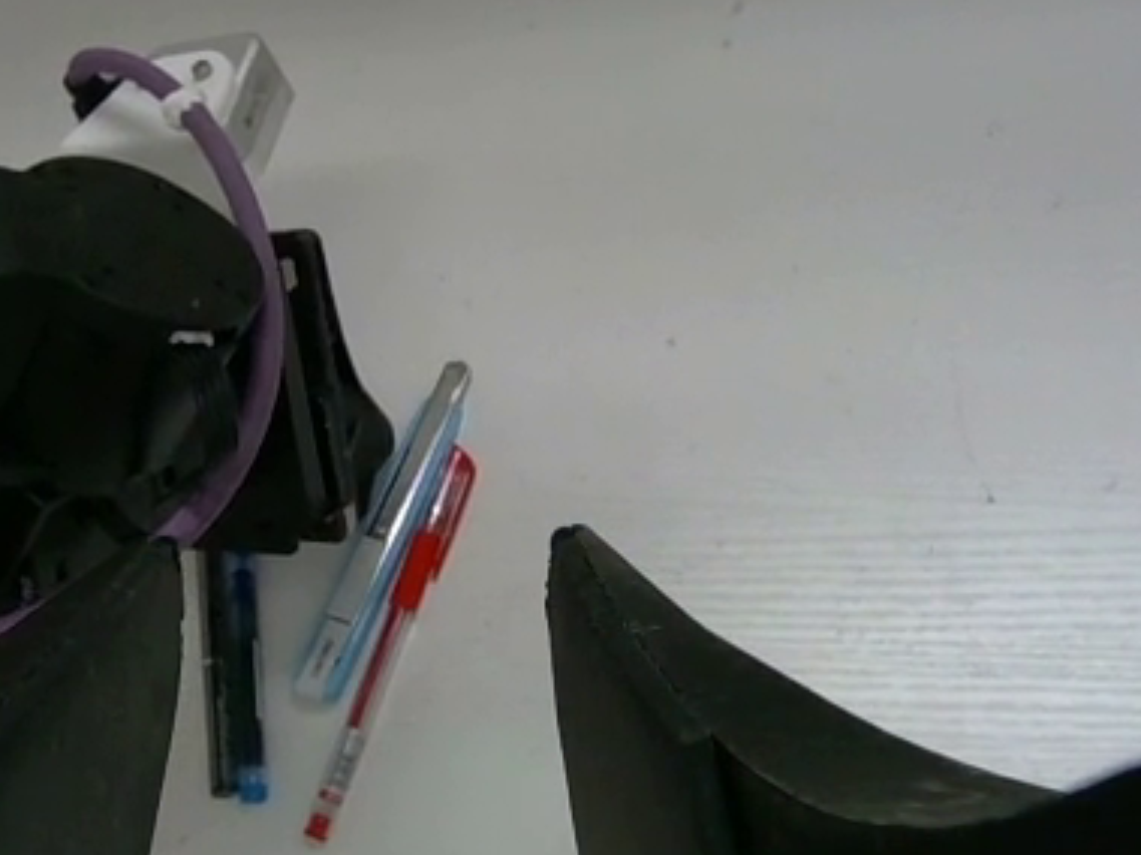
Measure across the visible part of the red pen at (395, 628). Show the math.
Real size ≈ 14.7 cm
Edge pixels: (307, 838), (469, 455)
Size in pixels = √((469 − 307)² + (838 − 455)²) = 416 px
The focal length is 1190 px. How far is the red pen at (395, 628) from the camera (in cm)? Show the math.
Distance from the camera = focal length × real size ÷ size in pixels = 1190 × 14.7 ÷ 416 = 42.1 cm
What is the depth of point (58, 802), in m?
0.093
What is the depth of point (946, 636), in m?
0.376
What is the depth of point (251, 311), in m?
0.256
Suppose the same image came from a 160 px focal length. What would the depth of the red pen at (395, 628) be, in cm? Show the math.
Distance from the camera = focal length × real size ÷ size in pixels = 160 × 14.7 ÷ 416 = 5.7 cm
